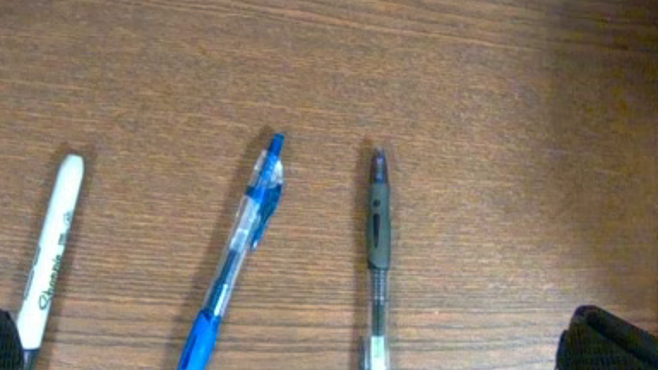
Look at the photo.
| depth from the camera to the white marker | 0.241 m |
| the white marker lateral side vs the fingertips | Left |
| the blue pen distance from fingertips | 0.167 m |
